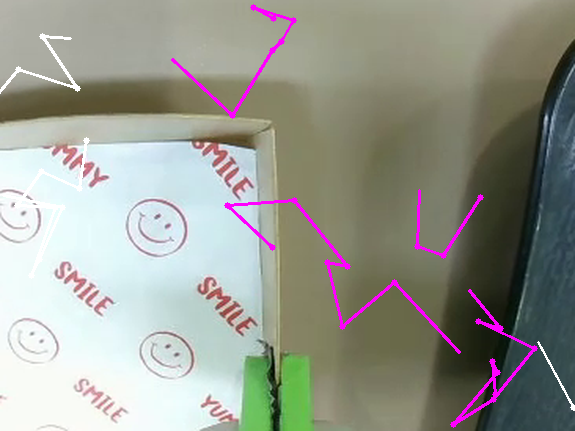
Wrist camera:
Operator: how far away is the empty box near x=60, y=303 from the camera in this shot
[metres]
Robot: 0.151 m
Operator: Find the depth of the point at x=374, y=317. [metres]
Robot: 0.165 m
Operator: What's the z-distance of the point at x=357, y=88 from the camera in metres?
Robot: 0.142 m
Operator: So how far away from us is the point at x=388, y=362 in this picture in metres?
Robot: 0.170 m
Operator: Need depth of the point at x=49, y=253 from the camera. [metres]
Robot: 0.146 m
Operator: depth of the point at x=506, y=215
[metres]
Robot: 0.154 m
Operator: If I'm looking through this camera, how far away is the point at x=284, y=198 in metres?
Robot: 0.153 m
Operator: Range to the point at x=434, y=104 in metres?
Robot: 0.143 m
